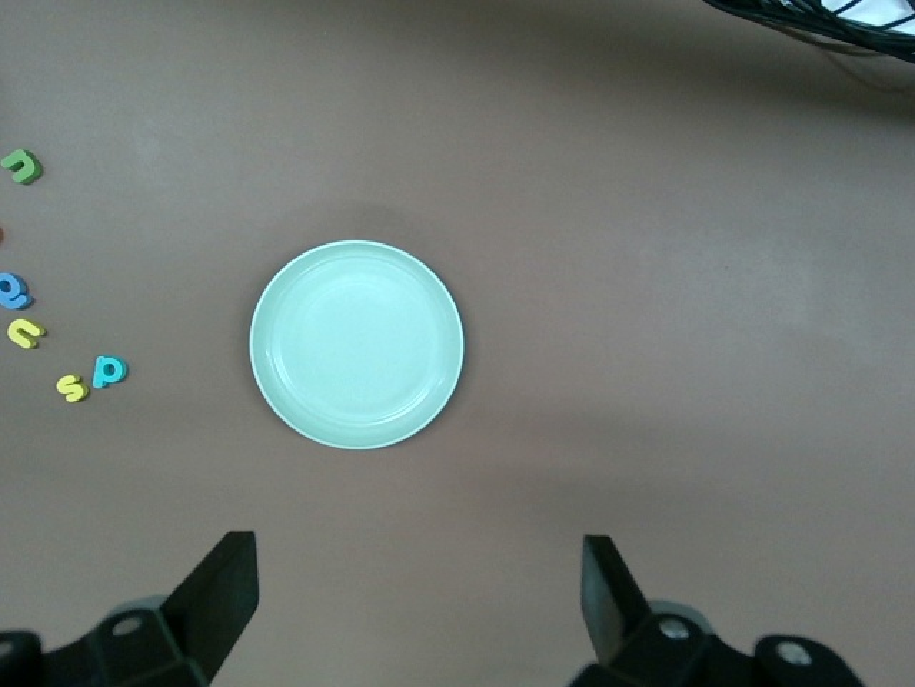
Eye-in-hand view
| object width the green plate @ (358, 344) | 20 cm |
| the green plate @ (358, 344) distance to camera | 54 cm |
